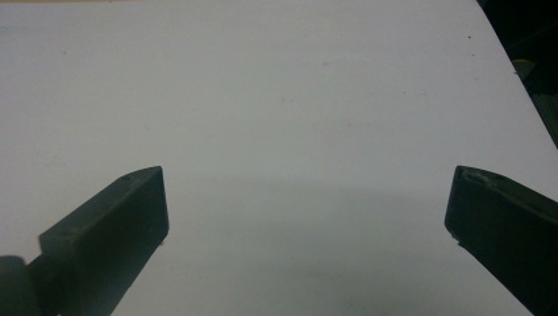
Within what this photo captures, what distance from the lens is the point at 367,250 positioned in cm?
14.2

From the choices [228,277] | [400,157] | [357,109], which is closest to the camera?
[228,277]

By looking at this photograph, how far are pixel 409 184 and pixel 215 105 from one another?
0.143 meters

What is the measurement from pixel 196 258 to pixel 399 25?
25.2 cm

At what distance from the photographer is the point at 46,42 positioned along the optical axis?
299 millimetres

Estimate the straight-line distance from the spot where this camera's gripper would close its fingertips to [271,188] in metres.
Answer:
0.058

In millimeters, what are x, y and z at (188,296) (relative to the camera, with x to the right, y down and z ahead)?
(-43, 67, 136)

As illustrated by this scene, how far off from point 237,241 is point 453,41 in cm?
23.3

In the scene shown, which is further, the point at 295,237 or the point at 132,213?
the point at 295,237

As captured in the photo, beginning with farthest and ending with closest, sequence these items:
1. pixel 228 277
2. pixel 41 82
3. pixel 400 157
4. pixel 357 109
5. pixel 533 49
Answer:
pixel 533 49
pixel 41 82
pixel 357 109
pixel 400 157
pixel 228 277

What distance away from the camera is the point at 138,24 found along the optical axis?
0.300m

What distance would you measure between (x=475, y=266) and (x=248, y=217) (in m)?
0.113

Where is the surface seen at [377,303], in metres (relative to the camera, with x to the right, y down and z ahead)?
(0.044, 0.066, 0.128)

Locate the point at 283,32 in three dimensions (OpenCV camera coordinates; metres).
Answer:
(0.005, -0.116, 0.265)

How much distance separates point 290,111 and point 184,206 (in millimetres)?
95

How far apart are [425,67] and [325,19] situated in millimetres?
107

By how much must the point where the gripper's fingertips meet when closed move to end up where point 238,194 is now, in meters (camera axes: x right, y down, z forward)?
(-0.032, 0.015, 0.055)

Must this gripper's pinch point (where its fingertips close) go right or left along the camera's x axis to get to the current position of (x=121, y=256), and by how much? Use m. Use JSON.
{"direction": "left", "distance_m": 0.048}

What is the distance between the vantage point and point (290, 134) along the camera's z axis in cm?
19.1

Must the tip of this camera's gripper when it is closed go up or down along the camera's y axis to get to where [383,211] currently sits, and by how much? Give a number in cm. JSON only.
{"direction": "down", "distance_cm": 2.2}

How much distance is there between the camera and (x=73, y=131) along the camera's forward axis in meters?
0.212

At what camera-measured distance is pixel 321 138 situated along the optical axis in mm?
186

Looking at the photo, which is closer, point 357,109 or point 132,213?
point 132,213

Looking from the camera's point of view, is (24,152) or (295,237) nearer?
(295,237)

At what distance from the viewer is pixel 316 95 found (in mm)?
211

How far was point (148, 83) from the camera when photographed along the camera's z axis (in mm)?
237

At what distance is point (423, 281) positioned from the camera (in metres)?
0.132
